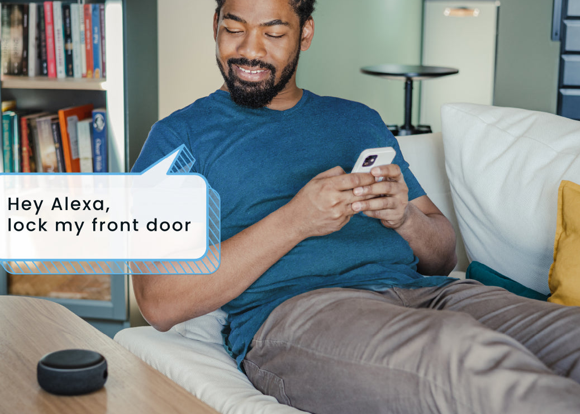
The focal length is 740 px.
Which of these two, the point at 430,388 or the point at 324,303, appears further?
the point at 324,303

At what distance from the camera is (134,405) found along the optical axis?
89cm

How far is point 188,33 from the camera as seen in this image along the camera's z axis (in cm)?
288

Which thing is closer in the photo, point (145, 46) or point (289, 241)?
point (289, 241)

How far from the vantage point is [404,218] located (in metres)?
1.44

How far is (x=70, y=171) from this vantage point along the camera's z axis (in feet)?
8.06

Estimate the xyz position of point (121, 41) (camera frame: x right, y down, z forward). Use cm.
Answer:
(-53, -52, 230)

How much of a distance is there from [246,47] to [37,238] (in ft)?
4.78

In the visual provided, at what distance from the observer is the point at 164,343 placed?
1.37m

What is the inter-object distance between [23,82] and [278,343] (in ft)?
5.14

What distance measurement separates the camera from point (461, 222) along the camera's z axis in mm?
1657

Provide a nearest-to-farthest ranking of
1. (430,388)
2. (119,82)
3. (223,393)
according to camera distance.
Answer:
(430,388) → (223,393) → (119,82)

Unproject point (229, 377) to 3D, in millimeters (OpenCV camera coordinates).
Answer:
(-104, 291, 1268)

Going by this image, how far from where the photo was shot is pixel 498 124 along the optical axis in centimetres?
161

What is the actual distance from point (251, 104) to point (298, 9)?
232 millimetres

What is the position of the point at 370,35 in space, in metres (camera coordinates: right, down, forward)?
(0.48, -1.02, 4.42)

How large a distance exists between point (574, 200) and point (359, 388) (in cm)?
55

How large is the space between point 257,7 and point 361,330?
2.31 feet

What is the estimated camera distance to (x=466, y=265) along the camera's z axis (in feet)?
5.92

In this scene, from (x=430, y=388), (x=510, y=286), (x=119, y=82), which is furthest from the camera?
(x=119, y=82)

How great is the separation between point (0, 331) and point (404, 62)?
4153 millimetres

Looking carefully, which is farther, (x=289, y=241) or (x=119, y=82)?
(x=119, y=82)

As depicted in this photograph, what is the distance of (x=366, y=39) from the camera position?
4.42m
